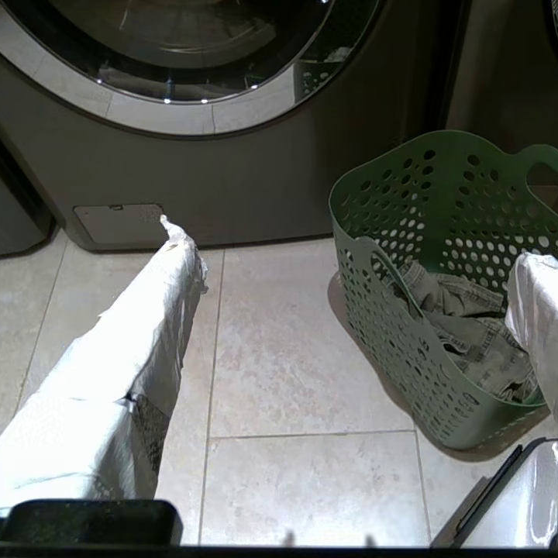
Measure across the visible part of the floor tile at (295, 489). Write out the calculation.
True span ≈ 32.4 cm
Endpoints: (205, 489), (420, 489)
Apparent span = 420 − 205 = 215 px
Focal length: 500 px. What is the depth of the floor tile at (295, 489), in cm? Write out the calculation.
Depth = focal length × true span ÷ apparent span = 500 × 32.4 ÷ 215 = 75.3 cm
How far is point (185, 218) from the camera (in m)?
0.918
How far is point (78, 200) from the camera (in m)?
0.872
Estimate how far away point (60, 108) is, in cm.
71.6
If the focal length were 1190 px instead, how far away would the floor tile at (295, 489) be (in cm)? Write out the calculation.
Depth = focal length × true span ÷ apparent span = 1190 × 32.4 ÷ 215 = 179.3 cm
